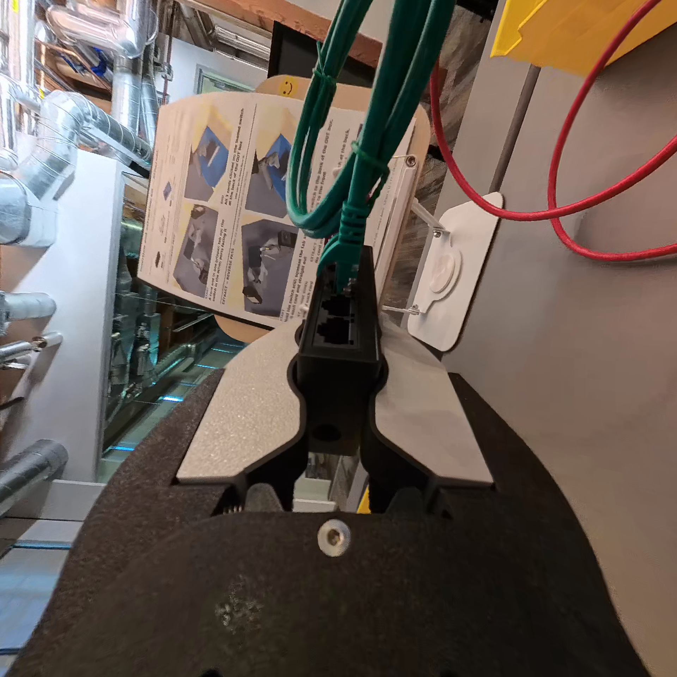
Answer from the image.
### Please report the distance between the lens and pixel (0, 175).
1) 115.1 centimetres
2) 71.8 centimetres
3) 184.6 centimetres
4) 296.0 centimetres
3

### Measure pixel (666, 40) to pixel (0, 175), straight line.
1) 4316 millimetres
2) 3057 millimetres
2

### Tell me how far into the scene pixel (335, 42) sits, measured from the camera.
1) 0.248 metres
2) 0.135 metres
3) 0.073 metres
2

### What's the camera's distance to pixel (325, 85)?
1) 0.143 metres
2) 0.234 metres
1

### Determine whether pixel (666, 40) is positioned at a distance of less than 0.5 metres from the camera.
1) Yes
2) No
1

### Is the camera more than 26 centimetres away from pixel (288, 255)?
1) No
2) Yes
2

